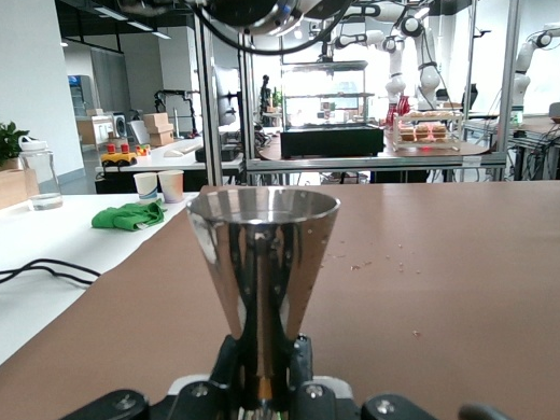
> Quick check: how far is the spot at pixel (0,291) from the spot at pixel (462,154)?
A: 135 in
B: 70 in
B: 70 in
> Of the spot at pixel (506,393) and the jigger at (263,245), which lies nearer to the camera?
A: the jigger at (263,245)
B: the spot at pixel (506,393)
A: the jigger at (263,245)
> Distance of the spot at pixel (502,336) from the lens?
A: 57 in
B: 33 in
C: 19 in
C: 19 in
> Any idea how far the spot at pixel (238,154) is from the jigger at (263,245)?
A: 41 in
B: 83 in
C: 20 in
B: 83 in
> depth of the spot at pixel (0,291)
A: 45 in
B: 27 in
B: 27 in
